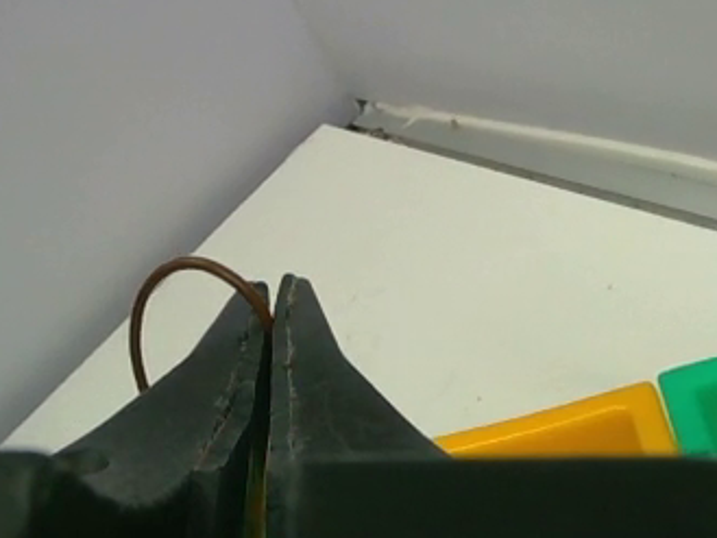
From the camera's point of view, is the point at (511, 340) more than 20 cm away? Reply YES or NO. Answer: YES
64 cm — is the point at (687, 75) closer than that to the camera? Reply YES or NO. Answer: YES
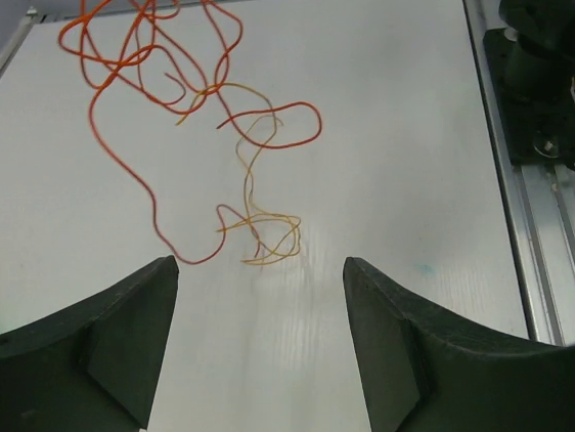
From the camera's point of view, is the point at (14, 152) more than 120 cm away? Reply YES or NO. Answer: NO
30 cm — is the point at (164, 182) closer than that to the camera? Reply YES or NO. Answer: NO
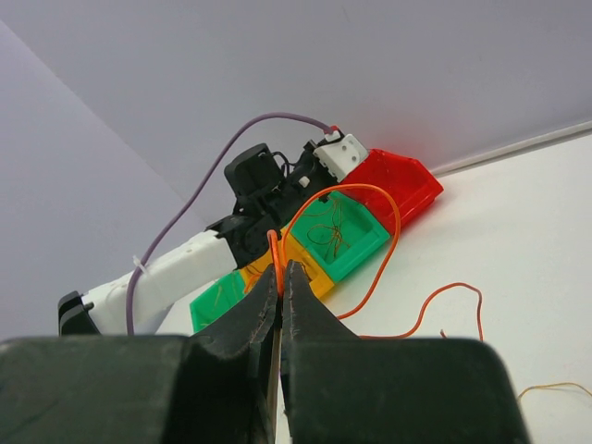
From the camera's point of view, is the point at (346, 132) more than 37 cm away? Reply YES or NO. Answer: YES
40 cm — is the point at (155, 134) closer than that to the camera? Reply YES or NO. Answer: NO
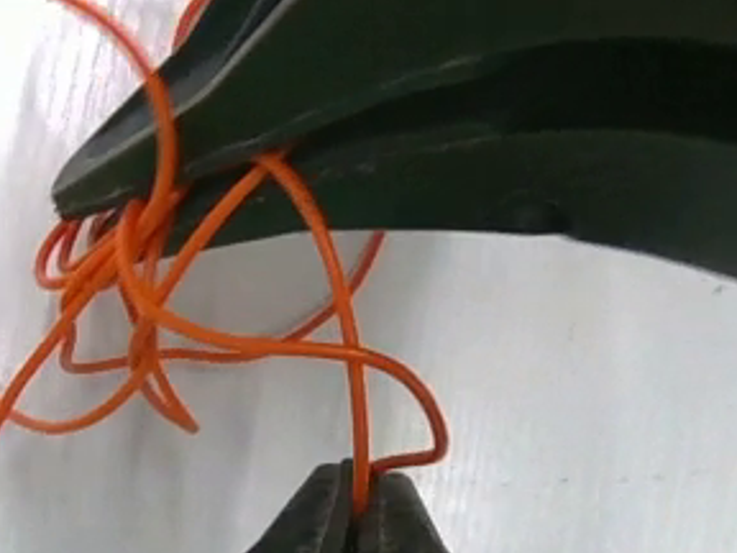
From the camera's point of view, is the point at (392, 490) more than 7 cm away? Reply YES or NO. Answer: YES
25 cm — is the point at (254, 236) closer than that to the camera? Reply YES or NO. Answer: YES
